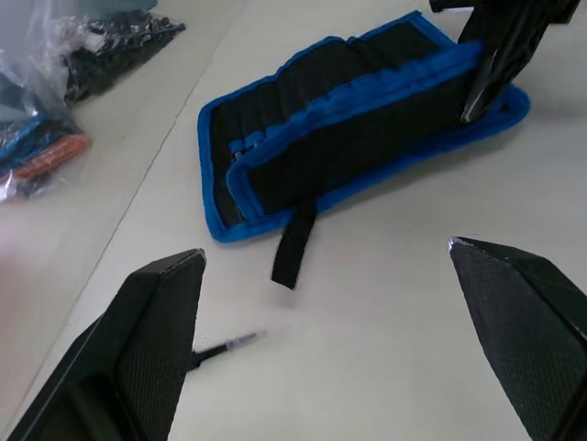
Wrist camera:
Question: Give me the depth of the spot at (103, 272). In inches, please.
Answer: 10.3 inches.

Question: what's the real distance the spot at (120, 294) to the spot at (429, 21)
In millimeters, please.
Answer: 335 millimeters.

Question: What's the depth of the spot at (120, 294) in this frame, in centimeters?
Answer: 6.9 centimeters.

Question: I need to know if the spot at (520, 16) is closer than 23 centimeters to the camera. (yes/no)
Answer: Yes.

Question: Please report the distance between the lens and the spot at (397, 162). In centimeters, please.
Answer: 22.1 centimeters.

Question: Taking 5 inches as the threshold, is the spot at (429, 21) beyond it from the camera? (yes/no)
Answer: Yes.

